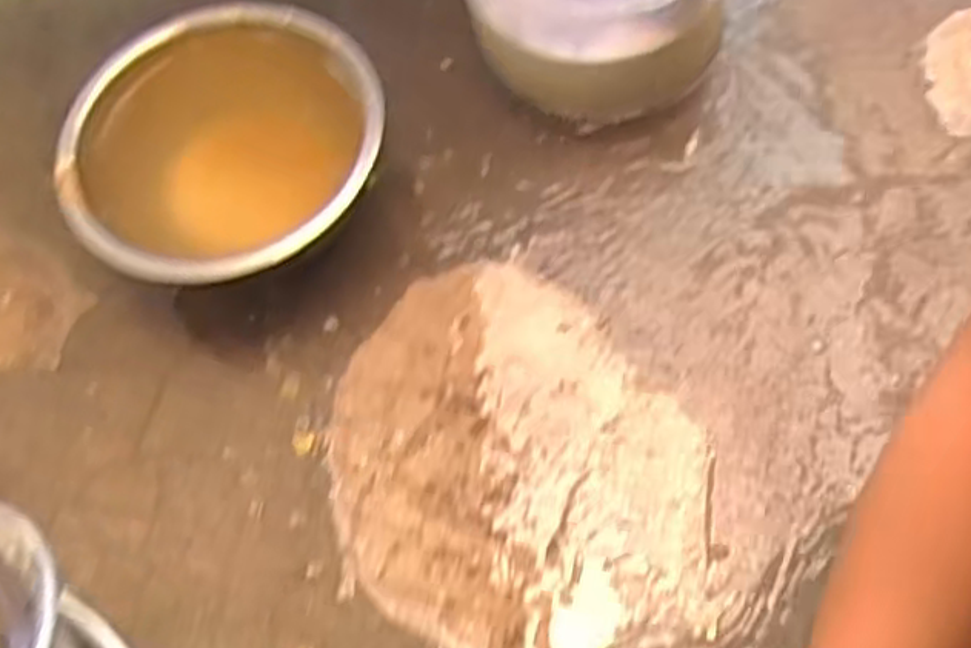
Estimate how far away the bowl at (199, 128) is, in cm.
57.6
